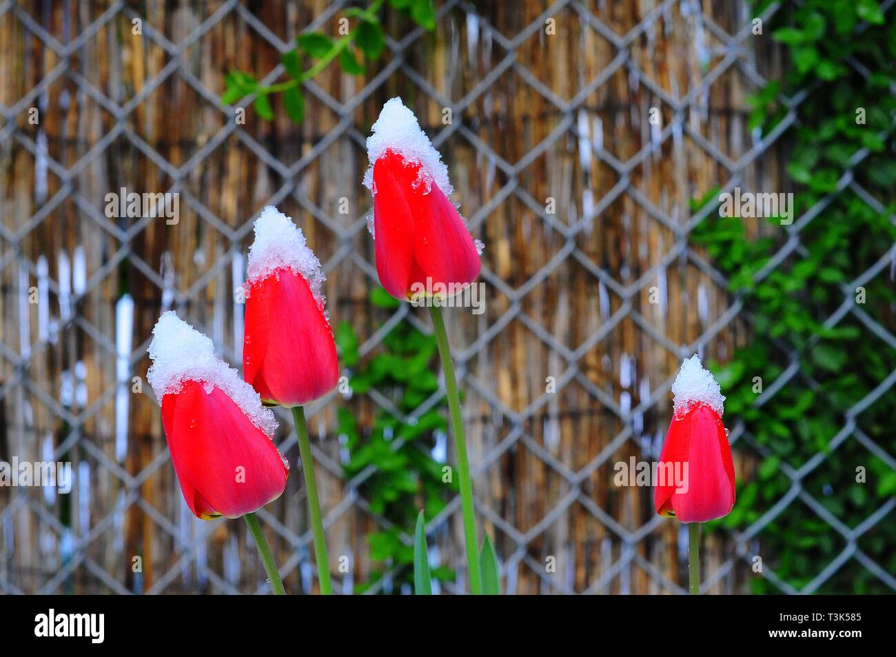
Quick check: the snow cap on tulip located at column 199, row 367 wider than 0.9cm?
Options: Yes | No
Yes
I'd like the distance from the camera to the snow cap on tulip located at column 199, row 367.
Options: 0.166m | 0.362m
0.362m
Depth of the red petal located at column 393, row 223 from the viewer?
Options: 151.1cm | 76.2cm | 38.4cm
38.4cm
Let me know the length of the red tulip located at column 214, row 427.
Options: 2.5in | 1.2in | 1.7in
2.5in
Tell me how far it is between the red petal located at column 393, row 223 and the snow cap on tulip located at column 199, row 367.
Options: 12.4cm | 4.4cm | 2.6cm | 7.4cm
7.4cm
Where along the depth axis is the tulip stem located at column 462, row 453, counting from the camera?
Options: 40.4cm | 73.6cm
40.4cm
